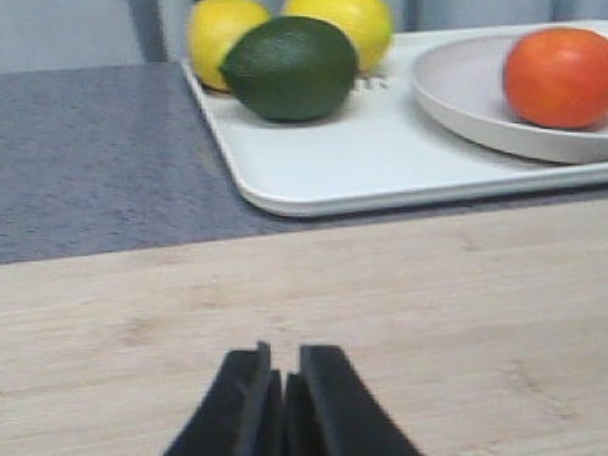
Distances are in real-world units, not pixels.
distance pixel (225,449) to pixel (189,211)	38.1 cm.
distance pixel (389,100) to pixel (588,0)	28.4 cm.
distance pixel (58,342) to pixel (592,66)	34.8 cm.
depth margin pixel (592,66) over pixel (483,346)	18.4 cm.
